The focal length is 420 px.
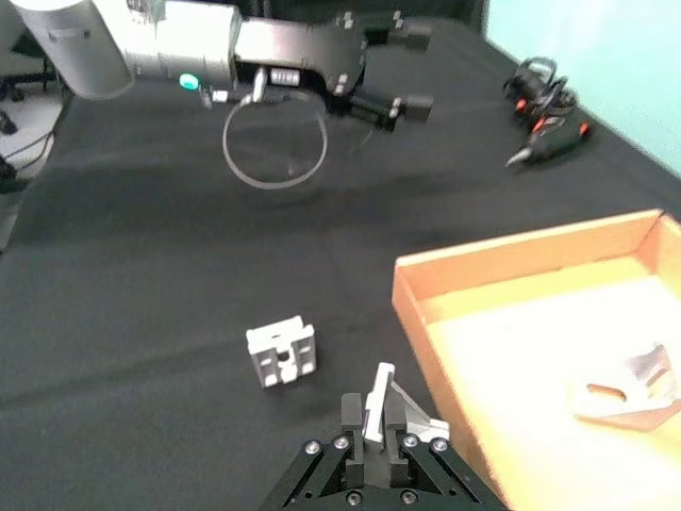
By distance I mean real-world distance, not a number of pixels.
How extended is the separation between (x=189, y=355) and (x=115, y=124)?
0.331m

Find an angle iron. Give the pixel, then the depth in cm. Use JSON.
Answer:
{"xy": [383, 407], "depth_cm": 14.7}

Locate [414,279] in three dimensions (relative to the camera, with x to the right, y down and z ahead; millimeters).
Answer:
(49, 15, 276)

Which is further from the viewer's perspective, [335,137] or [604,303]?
[335,137]

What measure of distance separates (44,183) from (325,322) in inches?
12.13

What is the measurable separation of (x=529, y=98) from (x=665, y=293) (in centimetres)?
24.5

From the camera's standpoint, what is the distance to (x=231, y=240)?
1.102 feet

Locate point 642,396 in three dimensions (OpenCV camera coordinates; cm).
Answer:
(16.9, 7.8, 23.2)

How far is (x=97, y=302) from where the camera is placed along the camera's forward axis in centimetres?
29.2

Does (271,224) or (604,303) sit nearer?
(604,303)

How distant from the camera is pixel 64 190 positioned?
381 millimetres

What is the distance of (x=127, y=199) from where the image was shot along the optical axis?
1.219ft

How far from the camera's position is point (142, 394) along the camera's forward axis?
244 mm

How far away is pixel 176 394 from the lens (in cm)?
24.4

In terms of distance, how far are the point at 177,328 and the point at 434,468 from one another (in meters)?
0.206

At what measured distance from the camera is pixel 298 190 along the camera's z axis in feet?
1.250

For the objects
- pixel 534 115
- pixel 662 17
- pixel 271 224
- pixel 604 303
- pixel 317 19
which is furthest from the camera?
pixel 317 19

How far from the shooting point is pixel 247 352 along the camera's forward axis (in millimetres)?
264
